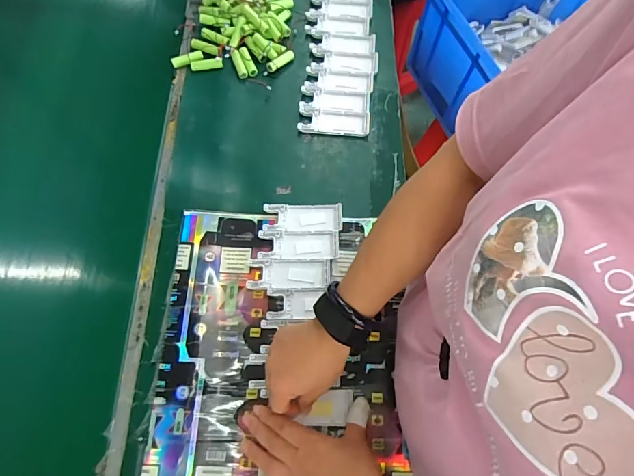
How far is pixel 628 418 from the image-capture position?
155mm

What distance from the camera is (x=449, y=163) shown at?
338mm

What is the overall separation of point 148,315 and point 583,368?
1.511 ft

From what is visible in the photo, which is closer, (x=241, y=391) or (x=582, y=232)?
(x=582, y=232)

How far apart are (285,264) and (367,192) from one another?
156 millimetres

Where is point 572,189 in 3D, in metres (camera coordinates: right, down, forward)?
(0.120, -0.023, 0.186)

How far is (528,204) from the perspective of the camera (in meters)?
0.204

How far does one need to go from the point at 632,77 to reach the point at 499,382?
0.153 m

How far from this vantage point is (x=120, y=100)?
4.207 feet

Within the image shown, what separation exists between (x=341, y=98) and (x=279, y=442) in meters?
0.491

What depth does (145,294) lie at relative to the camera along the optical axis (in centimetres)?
50.5

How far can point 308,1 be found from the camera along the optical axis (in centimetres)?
72.3

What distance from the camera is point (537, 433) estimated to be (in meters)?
0.180

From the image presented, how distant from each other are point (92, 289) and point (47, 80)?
78.6 cm

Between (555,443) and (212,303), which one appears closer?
(555,443)

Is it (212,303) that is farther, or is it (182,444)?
(212,303)

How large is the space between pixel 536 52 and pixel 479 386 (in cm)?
21.4

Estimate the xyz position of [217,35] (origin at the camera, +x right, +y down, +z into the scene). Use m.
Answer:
(-0.163, -0.332, 0.649)

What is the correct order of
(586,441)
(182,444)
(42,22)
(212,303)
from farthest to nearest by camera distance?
(42,22)
(212,303)
(182,444)
(586,441)

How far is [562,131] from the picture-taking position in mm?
196

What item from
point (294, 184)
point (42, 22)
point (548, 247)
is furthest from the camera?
point (42, 22)

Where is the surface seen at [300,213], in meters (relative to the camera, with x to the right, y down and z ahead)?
(-0.022, -0.033, 0.544)

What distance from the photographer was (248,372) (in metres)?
0.477
